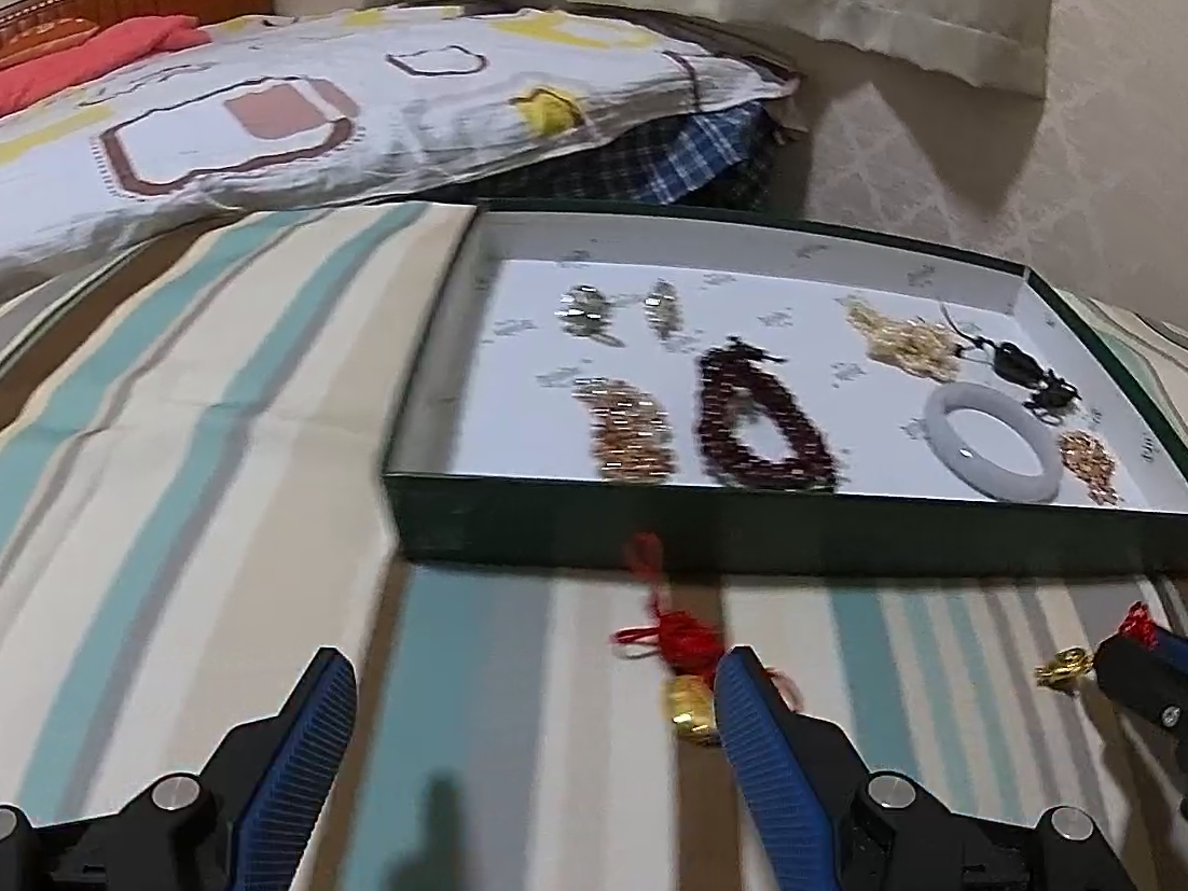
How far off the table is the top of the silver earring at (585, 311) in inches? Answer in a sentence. The top of the silver earring at (585, 311) is 0.7 inches above the table.
